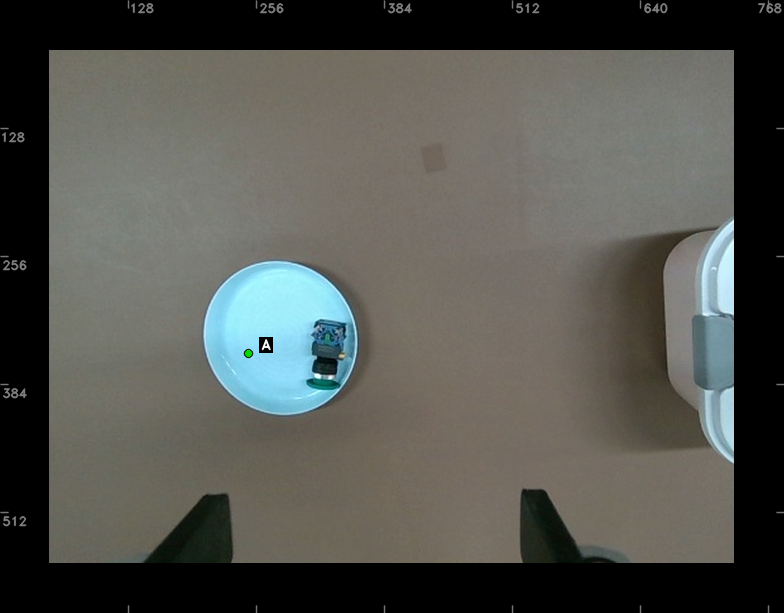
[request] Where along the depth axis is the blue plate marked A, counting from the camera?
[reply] 60.0 centimeters.
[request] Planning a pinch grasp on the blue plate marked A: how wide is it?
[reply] 18.5 centimeters.
